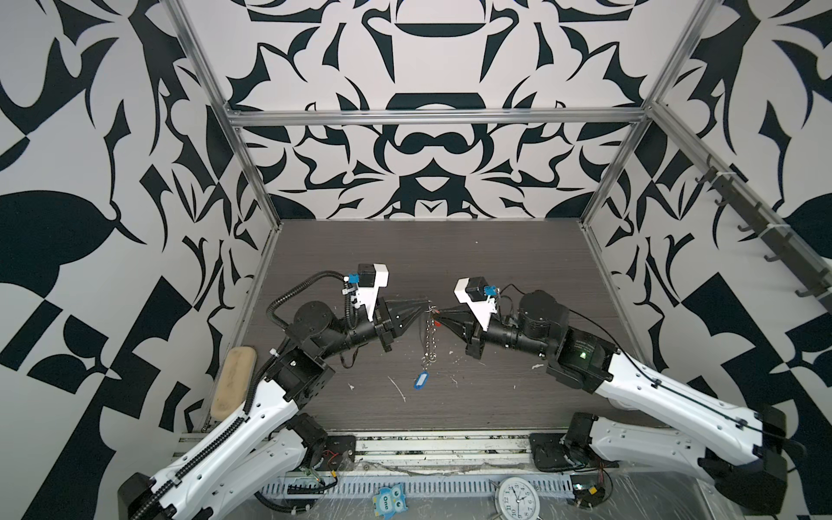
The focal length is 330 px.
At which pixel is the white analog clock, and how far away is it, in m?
(516, 498), 0.667 m
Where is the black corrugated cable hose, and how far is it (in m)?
(287, 294), 0.428 m
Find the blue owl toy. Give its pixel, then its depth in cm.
(388, 502), 67.6 cm
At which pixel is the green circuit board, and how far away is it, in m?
(589, 489), 0.712 m
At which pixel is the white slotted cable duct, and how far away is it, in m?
(339, 487), 0.712 m
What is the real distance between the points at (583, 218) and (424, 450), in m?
0.987
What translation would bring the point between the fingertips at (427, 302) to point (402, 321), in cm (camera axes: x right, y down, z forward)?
-4.5, 3.5, -0.1
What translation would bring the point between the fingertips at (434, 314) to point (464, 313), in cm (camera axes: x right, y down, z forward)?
5.1, -1.2, -4.6
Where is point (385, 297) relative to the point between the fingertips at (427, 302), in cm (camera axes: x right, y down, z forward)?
-7.4, -1.0, -1.5
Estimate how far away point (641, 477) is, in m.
0.721
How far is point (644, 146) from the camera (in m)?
0.986
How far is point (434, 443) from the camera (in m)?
0.774
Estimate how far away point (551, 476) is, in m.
0.722
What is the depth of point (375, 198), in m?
1.206
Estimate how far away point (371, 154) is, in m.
1.066
